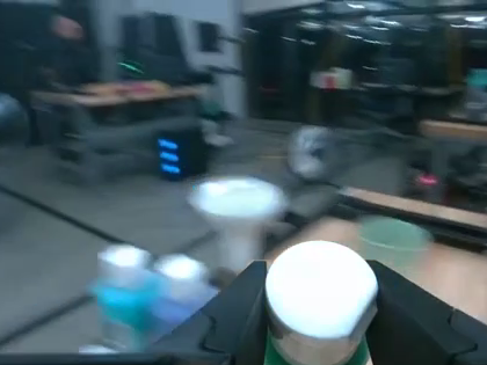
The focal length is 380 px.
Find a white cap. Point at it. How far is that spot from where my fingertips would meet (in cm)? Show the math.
Where the fingertips would meet: at (320, 277), depth ~ 11.0 cm
White cap: at (320, 284), depth ~ 9.0 cm
Ahead = object depth - fingertip depth = 9.0 - 11.0 = -2.0 cm
Right of the fingertips ~ -0.2 cm
Down from the fingertips ~ -0.2 cm
Straight-line distance = sqrt(ahead**2 + right**2 + down**2) = sqrt((-2.0)**2 + (-0.2)**2 + (-0.2)**2) = 2.0 cm
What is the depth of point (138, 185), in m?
3.58
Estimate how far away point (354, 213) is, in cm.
75.1
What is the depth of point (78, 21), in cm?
350.1
